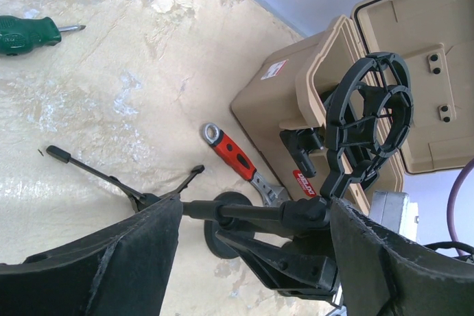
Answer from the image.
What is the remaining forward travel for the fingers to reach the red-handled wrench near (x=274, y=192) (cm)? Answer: 25.0 cm
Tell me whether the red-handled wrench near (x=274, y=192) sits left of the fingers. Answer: no
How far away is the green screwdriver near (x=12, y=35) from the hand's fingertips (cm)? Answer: 28.3 cm
